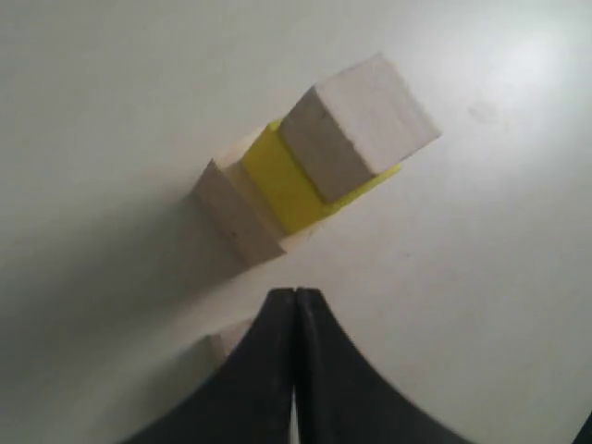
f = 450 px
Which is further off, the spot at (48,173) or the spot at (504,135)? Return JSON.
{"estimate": "spot at (504,135)"}
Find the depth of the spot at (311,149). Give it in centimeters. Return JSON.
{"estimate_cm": 23.1}
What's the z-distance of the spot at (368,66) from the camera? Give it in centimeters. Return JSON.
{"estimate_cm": 22.6}
